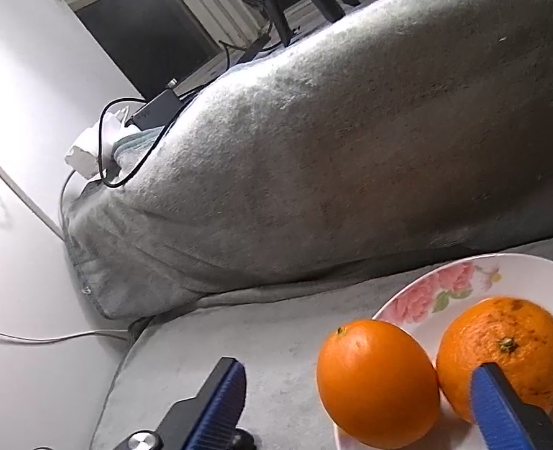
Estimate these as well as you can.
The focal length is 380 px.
Say which is more distant from the camera: pixel [144, 362] or pixel [332, 387].
pixel [144, 362]

From where this photo was taken, how far away is pixel [335, 7], in cm? Number only.
28.4

What distance separates pixel [48, 201] from the camera, in cm? Number only.
52.7

which is deeper pixel [265, 414] or pixel [526, 66]
pixel [265, 414]

In this picture, how far from the camera is pixel [224, 234], in cm? Number only.
35.4

Distance from pixel [526, 66] to pixel [48, 201], in cm? Number only.
61.4

